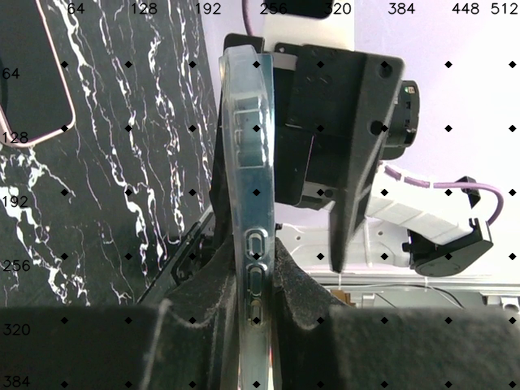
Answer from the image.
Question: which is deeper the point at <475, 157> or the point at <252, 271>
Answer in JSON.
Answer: {"estimate": "point at <475, 157>"}

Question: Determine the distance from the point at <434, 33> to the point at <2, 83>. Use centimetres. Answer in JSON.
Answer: {"estimate_cm": 68.8}

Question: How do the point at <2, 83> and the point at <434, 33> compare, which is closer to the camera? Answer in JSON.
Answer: {"estimate": "point at <2, 83>"}

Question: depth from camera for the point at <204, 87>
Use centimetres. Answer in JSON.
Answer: {"estimate_cm": 68.1}

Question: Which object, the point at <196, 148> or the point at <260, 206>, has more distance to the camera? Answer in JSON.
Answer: {"estimate": "point at <196, 148>"}

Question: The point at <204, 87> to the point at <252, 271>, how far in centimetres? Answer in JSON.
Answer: {"estimate_cm": 63.9}

